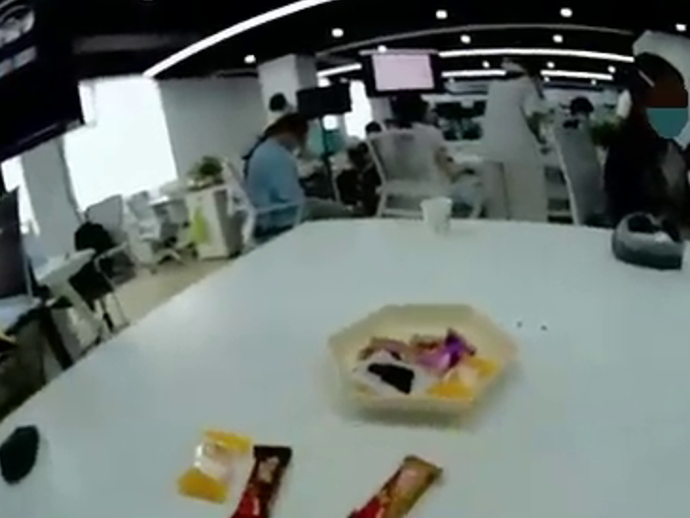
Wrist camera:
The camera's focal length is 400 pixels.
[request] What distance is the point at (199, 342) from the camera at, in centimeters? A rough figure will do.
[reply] Maybe 58cm.
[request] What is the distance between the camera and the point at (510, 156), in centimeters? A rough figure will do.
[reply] I'd estimate 213cm.
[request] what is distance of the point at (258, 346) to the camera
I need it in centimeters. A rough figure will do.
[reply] I'd estimate 54cm.
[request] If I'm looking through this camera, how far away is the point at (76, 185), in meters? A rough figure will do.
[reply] Its depth is about 4.08m.
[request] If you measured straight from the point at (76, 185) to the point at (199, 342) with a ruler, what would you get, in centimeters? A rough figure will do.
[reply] It comes to 477cm.
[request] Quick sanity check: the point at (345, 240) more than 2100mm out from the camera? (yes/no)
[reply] No.
